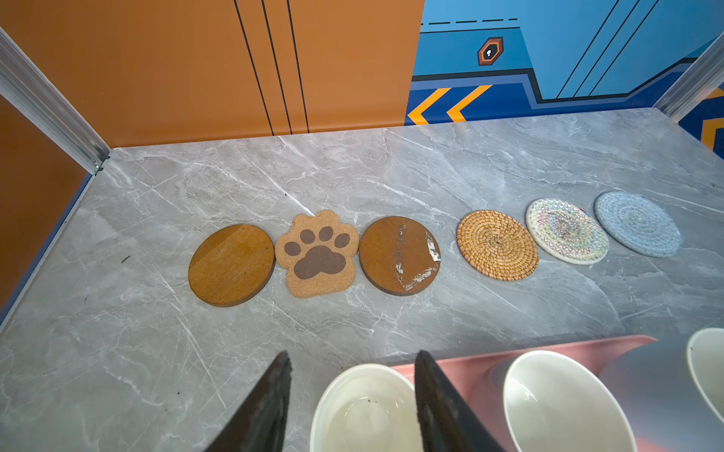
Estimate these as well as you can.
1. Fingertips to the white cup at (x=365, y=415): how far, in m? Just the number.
0.202
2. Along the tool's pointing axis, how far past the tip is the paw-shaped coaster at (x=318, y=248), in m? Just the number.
0.237
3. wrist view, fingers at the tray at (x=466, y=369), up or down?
down
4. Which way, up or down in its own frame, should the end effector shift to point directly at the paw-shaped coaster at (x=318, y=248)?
down
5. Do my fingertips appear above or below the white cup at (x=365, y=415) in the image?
above
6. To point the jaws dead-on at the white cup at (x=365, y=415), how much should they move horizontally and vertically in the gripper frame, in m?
0.015 to the right / 0.184 down
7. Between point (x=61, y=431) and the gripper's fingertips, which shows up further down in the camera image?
point (x=61, y=431)
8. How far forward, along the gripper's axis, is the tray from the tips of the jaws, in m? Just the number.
0.114
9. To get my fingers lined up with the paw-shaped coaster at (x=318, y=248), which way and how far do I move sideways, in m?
0.044 to the left
